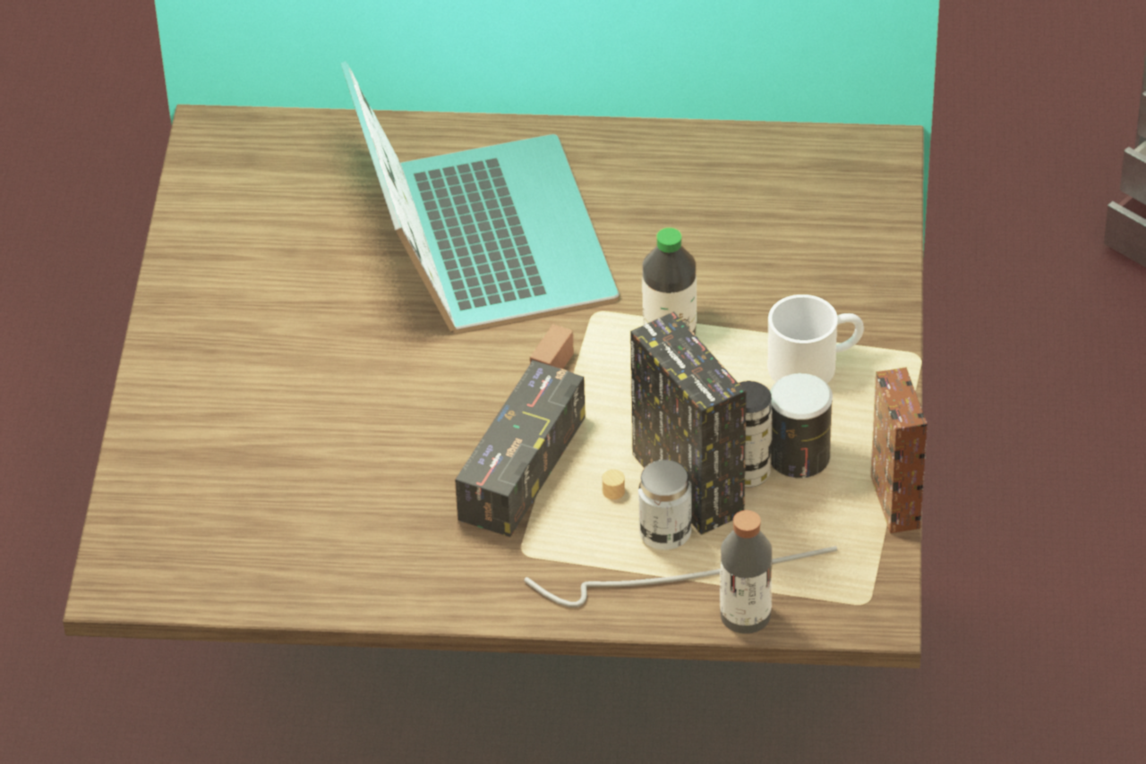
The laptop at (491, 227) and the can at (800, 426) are 58 cm apart.
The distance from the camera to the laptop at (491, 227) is 468 cm.
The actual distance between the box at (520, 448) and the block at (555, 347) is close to 21 cm.
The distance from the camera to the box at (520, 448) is 433 cm.
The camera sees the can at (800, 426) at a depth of 431 cm.
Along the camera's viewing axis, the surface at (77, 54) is 639 cm out.
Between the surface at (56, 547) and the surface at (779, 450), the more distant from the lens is the surface at (56, 547).
